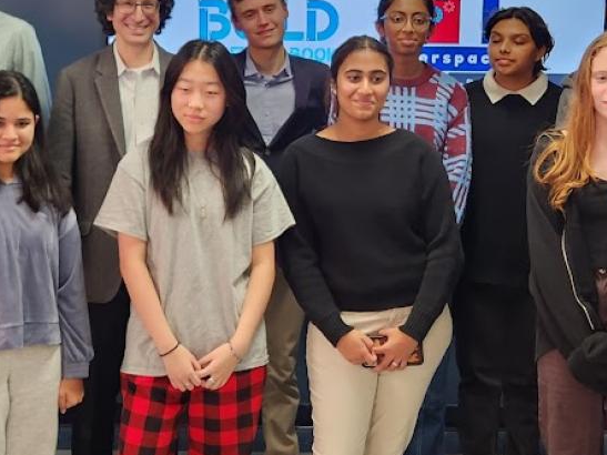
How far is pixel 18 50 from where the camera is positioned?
336cm

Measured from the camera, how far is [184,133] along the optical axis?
2.97 meters

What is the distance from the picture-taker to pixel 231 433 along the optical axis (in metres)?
2.97

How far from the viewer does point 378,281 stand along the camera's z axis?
296 centimetres

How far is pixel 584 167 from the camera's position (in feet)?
9.08

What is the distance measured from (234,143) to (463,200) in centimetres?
69

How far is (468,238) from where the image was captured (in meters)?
3.46

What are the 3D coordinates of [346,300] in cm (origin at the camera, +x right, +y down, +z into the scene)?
(10, 17, 299)

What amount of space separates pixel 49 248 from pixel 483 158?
3.90 feet

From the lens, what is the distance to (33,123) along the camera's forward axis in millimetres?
2893

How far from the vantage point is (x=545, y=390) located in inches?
113

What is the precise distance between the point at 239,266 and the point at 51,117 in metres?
0.70

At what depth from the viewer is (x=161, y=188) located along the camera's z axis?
2.90 meters

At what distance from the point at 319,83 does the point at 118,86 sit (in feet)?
1.79

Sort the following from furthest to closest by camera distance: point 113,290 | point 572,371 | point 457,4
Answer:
point 457,4
point 113,290
point 572,371

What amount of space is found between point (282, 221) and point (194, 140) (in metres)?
0.27

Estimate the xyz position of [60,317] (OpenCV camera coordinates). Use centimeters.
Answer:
(-55, 20, 294)

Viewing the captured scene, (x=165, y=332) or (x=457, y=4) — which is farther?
(x=457, y=4)

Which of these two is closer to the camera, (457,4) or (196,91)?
(196,91)

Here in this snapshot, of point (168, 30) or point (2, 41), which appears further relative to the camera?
point (168, 30)

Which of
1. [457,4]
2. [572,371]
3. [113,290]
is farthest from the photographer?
[457,4]

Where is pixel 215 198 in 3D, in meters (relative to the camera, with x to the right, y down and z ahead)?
(-0.20, -0.07, 2.94)

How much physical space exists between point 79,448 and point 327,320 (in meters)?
0.94
